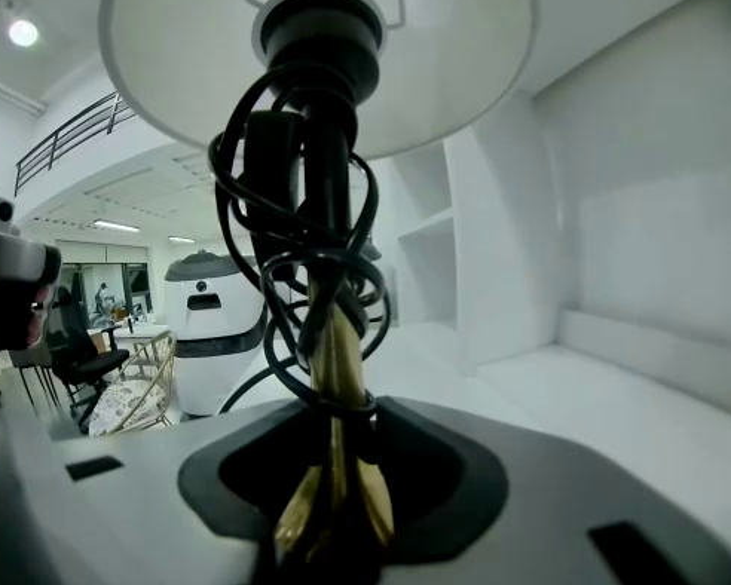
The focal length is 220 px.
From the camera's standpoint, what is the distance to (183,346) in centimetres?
88.9

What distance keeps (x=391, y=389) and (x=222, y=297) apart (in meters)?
0.96

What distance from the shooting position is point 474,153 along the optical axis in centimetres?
28.7

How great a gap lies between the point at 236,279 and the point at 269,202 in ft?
3.60

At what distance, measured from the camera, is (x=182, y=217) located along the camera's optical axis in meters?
3.91

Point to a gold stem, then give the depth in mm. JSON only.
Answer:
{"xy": [332, 355], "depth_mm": 90}

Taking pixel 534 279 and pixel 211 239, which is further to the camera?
pixel 211 239

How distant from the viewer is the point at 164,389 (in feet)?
2.15

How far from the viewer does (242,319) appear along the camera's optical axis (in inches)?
39.69

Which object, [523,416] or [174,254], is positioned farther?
[174,254]

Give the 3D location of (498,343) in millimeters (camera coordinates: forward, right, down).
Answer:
(337, 215, 82)

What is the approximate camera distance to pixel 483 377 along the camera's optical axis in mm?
318

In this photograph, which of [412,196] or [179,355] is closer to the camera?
[412,196]

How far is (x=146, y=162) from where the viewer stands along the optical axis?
171.6 centimetres

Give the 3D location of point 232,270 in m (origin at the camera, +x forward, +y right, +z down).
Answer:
(0.982, -0.651, -0.105)

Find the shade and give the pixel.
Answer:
(453, 43)

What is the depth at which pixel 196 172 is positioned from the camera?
8.189ft

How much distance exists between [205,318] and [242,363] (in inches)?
11.40

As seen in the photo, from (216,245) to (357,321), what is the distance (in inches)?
246.18
